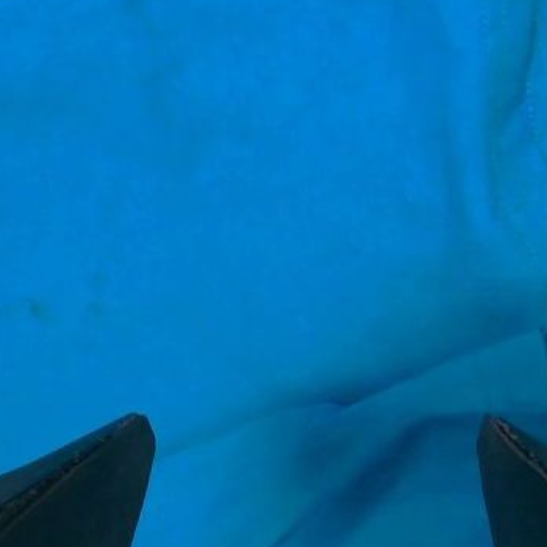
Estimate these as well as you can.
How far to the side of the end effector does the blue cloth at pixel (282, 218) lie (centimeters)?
left 1.5 cm
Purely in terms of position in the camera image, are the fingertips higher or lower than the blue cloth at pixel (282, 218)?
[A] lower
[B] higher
A
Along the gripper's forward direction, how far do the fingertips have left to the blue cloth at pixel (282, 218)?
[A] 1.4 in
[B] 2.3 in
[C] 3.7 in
C
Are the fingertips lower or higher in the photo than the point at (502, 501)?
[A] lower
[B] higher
B
